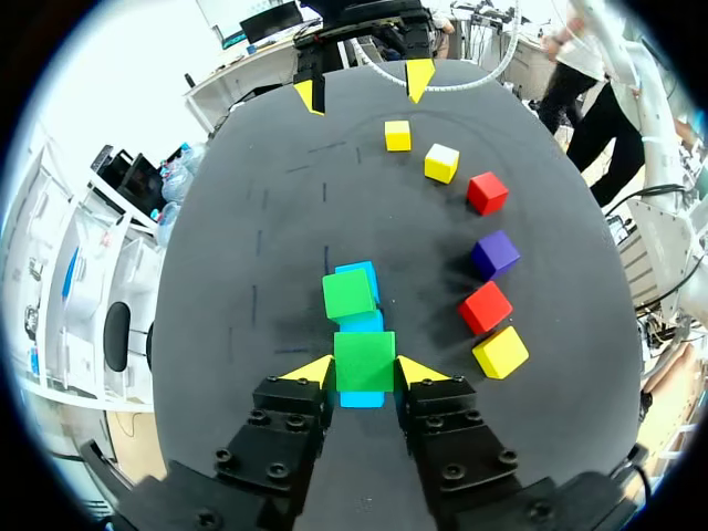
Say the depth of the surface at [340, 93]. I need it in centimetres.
37.1 cm, roughly.
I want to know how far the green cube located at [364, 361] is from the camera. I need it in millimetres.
115 mm, roughly.
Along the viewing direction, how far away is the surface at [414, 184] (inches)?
It's about 9.8 in away.
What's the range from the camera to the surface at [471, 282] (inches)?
The camera is 7.7 in from the surface at [471, 282].
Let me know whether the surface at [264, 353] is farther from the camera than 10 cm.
Yep
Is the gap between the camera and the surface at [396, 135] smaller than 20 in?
Yep
